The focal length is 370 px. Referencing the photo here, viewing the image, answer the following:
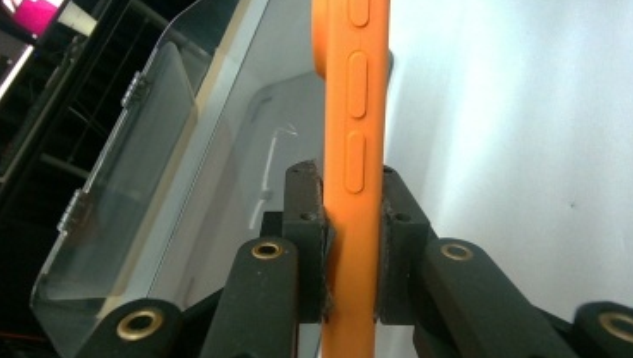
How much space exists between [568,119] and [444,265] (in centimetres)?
13.1

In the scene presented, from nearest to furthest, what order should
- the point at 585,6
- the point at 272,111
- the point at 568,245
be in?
1. the point at 568,245
2. the point at 585,6
3. the point at 272,111

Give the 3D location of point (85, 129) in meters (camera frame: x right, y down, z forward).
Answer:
(-0.906, -0.192, 1.424)

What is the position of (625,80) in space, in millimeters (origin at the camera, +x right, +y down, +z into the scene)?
(124, -40, 152)

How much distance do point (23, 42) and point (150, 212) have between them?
132.6cm

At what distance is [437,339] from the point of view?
0.236 feet

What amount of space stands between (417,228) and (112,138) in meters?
0.272

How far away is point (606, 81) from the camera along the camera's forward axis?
15.6 cm

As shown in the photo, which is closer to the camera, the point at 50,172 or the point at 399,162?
the point at 399,162

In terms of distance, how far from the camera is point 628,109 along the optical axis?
0.147 m

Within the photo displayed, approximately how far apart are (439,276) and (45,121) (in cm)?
114.6

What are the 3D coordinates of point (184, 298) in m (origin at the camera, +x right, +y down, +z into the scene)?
(-0.104, 0.094, 0.293)

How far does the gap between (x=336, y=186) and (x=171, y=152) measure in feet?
0.931

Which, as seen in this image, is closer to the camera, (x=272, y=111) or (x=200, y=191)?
(x=272, y=111)

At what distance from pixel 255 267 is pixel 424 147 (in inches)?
6.18

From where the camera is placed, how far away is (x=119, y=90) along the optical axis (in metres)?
1.505

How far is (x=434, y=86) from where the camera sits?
0.215m

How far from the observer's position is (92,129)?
4.727ft

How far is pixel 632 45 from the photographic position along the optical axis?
155 millimetres

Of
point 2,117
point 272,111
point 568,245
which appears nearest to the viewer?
point 568,245

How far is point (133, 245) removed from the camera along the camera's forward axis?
0.308 m

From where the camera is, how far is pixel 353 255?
82 mm

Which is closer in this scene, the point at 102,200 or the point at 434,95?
the point at 434,95
